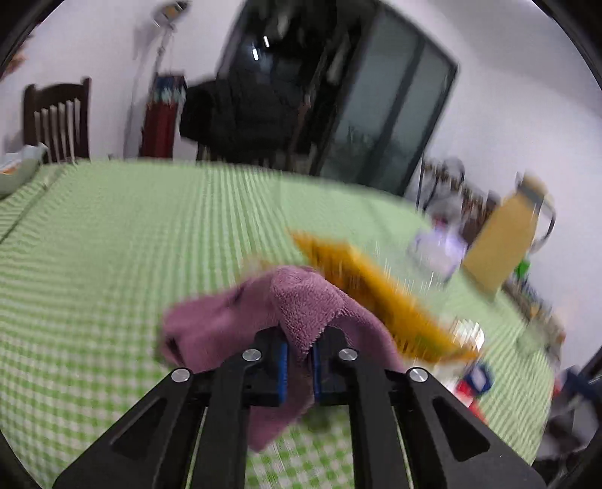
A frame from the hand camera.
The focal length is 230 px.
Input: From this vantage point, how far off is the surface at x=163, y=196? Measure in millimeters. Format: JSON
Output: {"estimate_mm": 311}
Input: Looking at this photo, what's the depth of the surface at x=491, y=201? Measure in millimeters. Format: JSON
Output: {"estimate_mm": 1558}
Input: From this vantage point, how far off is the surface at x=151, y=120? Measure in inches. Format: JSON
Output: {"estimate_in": 40.6}
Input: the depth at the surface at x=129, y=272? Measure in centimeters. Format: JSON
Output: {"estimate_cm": 18.7}
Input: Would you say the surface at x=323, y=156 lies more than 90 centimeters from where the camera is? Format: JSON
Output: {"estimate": true}
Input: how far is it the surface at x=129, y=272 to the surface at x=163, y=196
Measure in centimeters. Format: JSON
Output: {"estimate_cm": 16.9}
